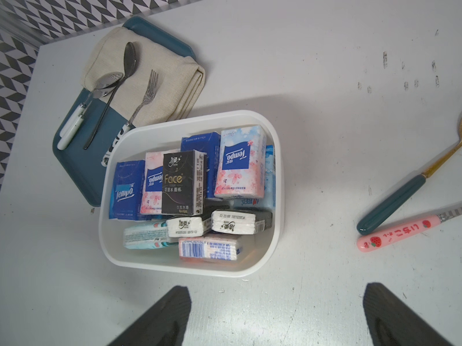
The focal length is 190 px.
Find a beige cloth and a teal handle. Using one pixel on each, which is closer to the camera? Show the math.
Beige cloth: pixel (181, 78), depth ≈ 30.6 cm
Teal handle: pixel (389, 206), depth ≈ 21.1 cm
Comparison: 21.1 < 30.6
Closer: teal handle
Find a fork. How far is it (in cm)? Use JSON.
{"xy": [152, 83], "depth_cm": 32.9}
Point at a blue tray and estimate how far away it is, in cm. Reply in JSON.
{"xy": [79, 161], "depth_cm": 37.7}
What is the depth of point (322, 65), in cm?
26.9
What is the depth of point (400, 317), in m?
0.068
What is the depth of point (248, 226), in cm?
19.2
